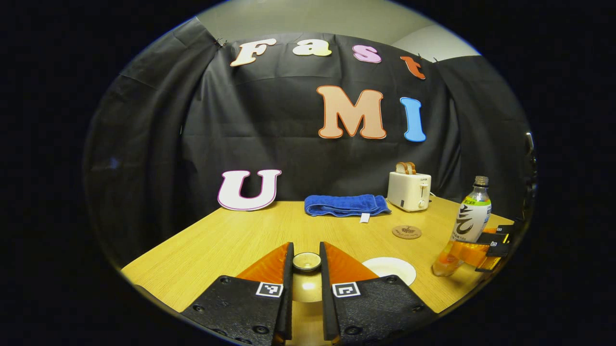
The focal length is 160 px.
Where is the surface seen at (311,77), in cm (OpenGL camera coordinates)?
(1.8, 58.9, -66.4)

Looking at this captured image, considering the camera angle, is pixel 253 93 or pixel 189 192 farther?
pixel 253 93

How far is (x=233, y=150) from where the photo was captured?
76.5cm

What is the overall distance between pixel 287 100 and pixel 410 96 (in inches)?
28.82

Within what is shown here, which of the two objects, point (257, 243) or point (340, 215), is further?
point (340, 215)

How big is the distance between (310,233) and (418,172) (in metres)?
0.744

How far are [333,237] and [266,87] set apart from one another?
0.849m

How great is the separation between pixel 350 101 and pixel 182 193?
102.6 centimetres

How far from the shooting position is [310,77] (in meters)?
0.664

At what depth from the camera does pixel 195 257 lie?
211mm

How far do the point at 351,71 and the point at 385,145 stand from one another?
51.6 centimetres

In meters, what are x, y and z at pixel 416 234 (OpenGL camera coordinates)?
(0.311, -0.193, -0.331)

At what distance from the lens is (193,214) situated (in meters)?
0.653

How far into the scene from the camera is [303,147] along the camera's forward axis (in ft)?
2.504

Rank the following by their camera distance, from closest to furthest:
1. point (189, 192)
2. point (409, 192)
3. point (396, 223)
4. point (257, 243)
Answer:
point (257, 243) < point (396, 223) < point (409, 192) < point (189, 192)

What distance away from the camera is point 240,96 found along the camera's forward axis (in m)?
0.709

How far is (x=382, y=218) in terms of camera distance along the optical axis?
1.614 ft

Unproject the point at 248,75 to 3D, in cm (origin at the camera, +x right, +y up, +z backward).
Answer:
(-35.4, 66.7, -67.5)

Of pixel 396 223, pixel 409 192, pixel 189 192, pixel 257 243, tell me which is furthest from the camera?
pixel 189 192

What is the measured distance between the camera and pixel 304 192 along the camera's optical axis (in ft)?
2.701

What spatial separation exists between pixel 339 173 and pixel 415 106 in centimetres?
67.0

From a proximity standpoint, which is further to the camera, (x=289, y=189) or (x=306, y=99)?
(x=289, y=189)

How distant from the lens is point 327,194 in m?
0.816
